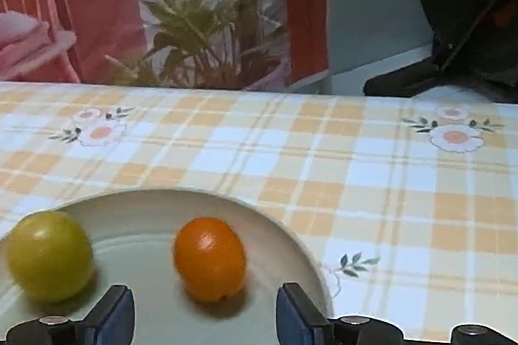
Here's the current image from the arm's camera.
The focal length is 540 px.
Drawing a vertical line through the yellow citrus located at column 50, row 256, how many of the small orange located at column 210, row 259 and the yellow citrus located at column 50, row 256 lie strictly to its right in the picture: one or none? Answer: one
A bar sliding in from the right side of the image would reach which one last, the yellow citrus located at column 50, row 256 or the small orange located at column 210, row 259? Answer: the yellow citrus
